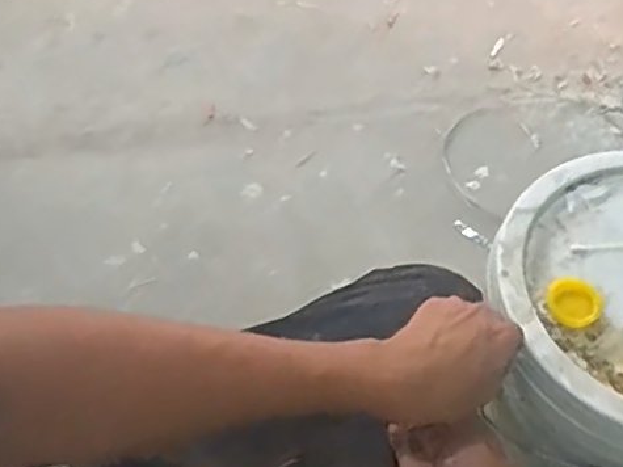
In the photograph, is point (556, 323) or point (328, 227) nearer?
point (556, 323)

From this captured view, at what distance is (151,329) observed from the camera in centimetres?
45.6

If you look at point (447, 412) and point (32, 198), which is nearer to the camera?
point (447, 412)

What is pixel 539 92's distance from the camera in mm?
1275

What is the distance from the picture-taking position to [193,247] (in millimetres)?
1114

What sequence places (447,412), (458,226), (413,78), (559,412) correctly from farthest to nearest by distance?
(413,78), (458,226), (559,412), (447,412)

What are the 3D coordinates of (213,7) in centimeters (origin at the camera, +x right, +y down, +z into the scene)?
(-19.0, -44.6, 148.4)

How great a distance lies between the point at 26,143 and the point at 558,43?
947 mm

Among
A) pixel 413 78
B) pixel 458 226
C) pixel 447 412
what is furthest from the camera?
pixel 413 78

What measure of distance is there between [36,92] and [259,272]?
583mm

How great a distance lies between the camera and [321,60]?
1.366m

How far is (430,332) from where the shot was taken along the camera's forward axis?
1.772 ft

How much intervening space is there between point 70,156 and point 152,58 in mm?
275

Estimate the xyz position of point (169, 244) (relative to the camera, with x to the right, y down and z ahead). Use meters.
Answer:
(-0.201, 0.014, 1.119)

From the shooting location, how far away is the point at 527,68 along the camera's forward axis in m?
1.318

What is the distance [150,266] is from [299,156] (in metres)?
0.287

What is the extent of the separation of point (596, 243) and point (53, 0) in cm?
124.2

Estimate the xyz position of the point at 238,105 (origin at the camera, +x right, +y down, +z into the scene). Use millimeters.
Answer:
(-126, -226, 1335)

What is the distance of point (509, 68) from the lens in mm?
1312

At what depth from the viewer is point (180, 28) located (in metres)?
1.470

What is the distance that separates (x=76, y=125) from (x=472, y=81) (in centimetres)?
68.3

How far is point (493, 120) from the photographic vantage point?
122.9 cm
